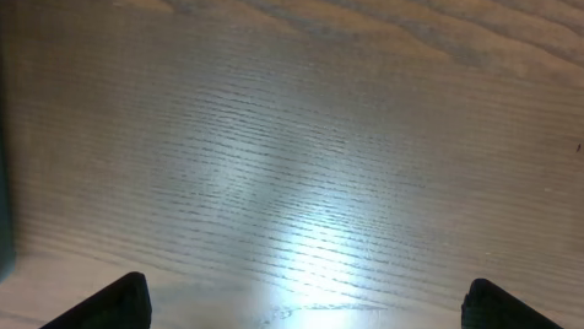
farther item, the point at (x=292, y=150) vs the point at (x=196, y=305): the point at (x=196, y=305)
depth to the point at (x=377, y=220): 267 mm
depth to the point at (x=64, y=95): 250 mm
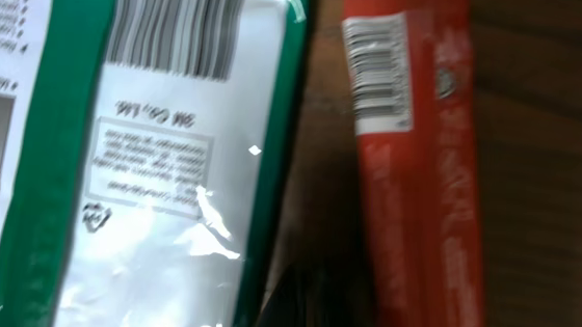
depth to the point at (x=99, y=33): 95 mm
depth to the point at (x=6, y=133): 100 mm
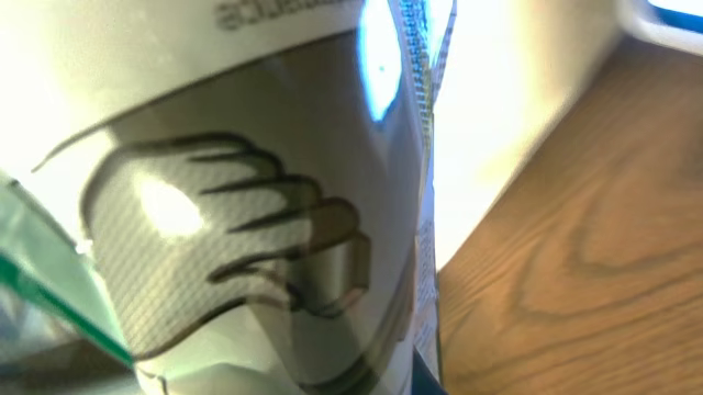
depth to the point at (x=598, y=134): 271 mm
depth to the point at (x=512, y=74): 256 mm
